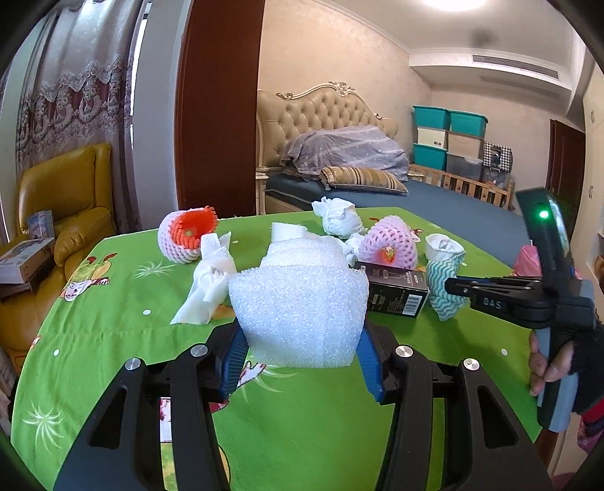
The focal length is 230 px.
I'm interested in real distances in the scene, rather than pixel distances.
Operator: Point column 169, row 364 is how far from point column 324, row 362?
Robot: 74mm
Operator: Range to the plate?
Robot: I don't see any plate in this image.
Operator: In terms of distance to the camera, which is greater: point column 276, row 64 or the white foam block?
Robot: point column 276, row 64
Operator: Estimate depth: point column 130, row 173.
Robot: 1206mm
